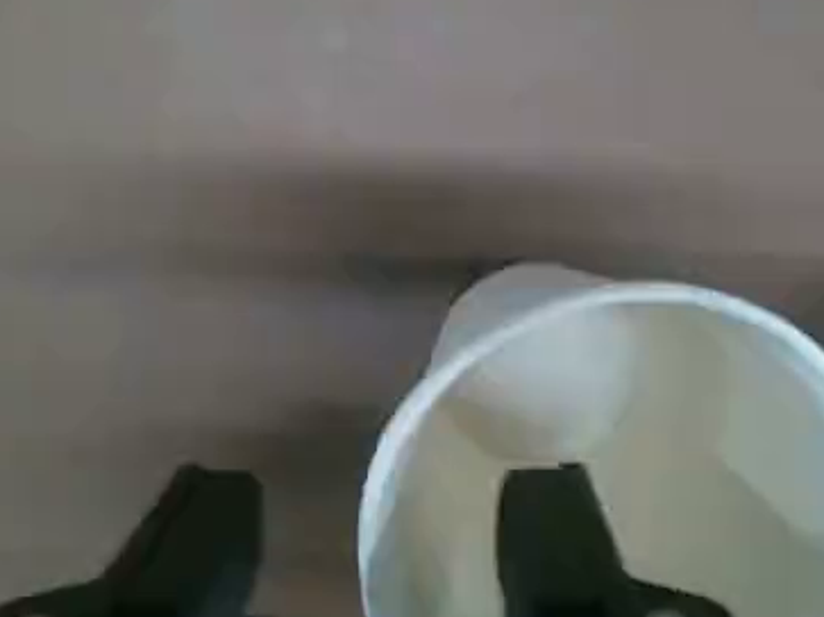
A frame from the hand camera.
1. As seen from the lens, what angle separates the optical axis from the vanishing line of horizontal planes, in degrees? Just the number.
80
